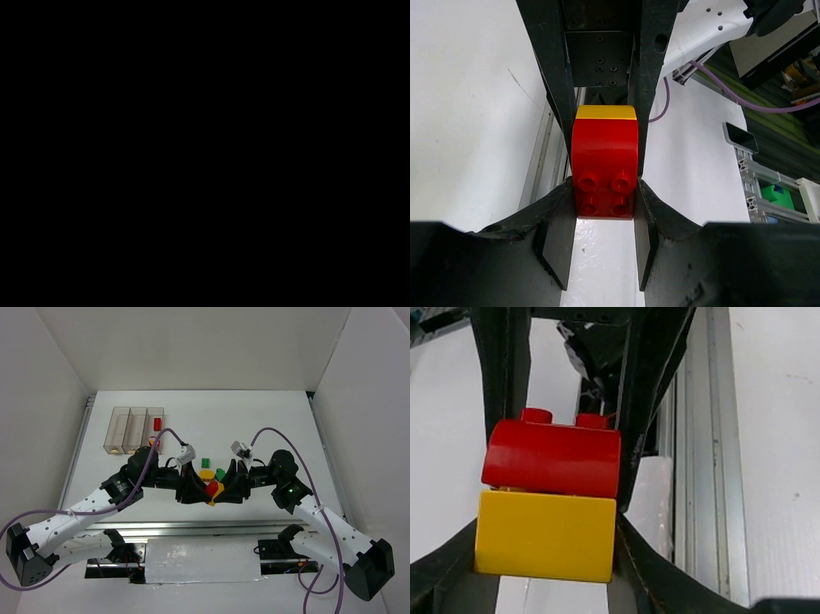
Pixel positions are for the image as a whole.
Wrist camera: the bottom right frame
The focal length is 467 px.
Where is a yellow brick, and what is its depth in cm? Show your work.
Pixel: (545, 534)
Edges: (477, 531), (612, 541)
Span in the image = √((612 - 477)² + (541 - 531)²) = 135 px
Physical span ≈ 3.1 cm
Depth = focal length · physical span / span in the image = 467 · 3.1 / 135 = 10.7 cm
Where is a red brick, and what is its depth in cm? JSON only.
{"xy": [551, 456], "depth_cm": 11.7}
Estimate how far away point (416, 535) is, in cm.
61.1
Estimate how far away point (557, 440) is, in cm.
12.0
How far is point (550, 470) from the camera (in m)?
0.116
